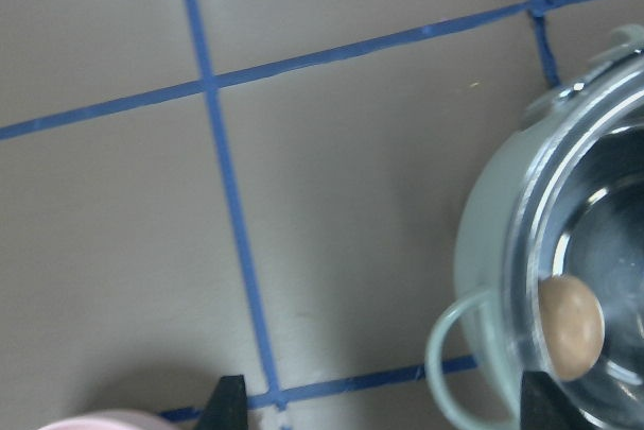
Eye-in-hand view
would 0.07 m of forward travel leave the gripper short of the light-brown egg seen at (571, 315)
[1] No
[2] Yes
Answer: 2
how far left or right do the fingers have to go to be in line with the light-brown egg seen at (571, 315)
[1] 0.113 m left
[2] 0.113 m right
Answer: 2
